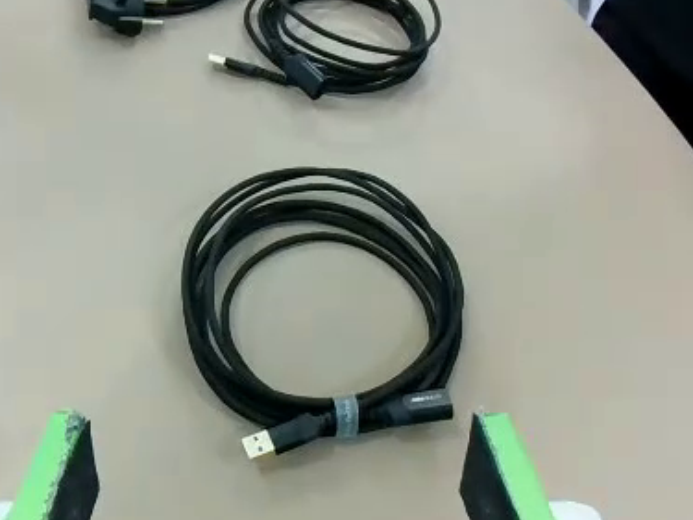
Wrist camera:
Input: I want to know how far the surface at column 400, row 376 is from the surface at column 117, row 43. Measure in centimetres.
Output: 31.3 centimetres
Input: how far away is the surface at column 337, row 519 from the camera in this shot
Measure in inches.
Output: 11.7 inches
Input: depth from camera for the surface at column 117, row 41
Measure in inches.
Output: 17.8 inches
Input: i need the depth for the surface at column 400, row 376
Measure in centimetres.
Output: 32.6 centimetres
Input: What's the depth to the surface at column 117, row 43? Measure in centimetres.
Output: 45.0 centimetres
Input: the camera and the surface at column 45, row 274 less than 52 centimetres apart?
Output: Yep
